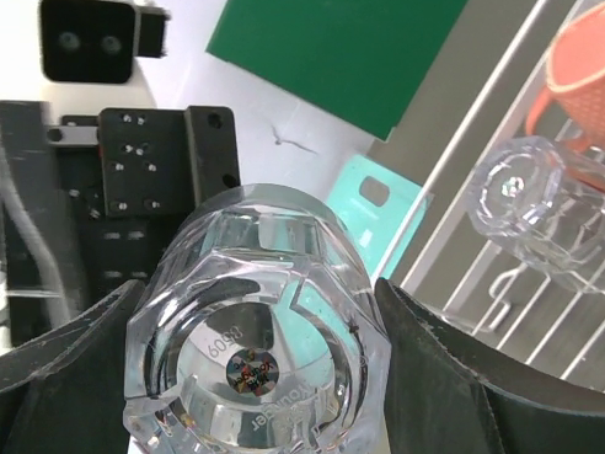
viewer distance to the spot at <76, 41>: 21 cm
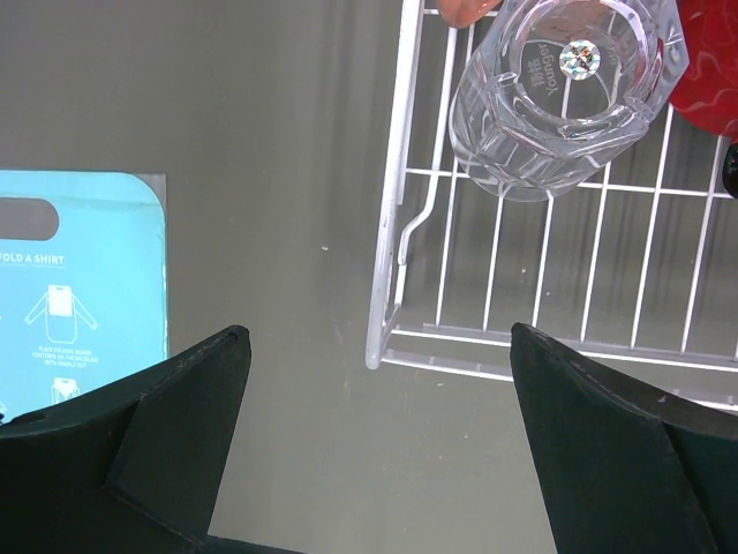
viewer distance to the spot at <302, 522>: 33 cm
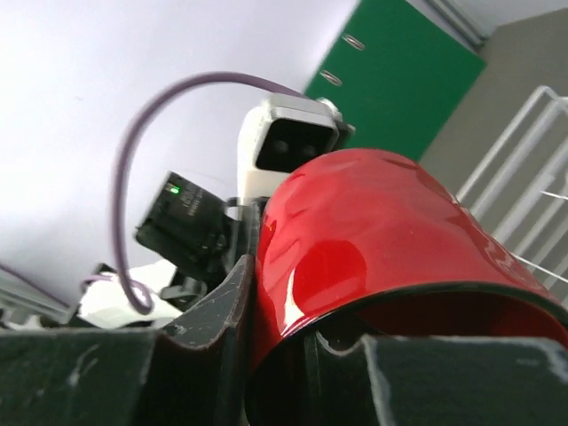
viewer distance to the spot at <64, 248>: 75 cm
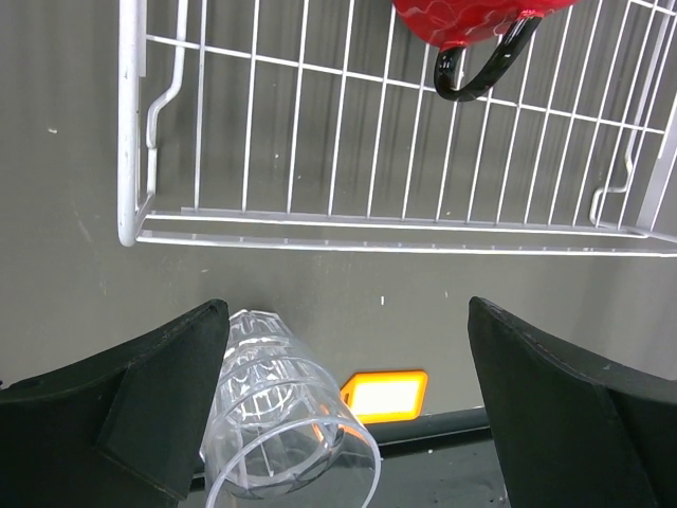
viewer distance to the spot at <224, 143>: 27 cm
